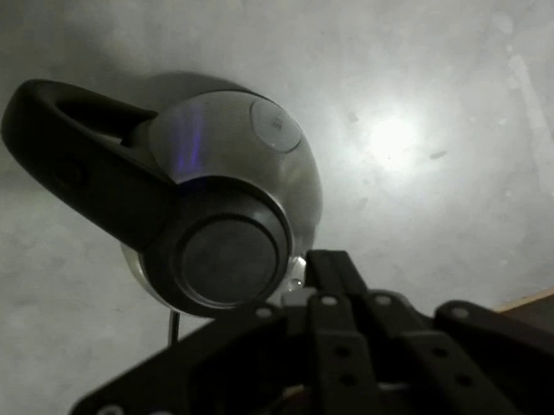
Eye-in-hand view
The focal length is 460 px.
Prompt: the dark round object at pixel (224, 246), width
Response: 6.2 centimeters

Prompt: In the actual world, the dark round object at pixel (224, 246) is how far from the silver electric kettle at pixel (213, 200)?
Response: 2.3 centimeters

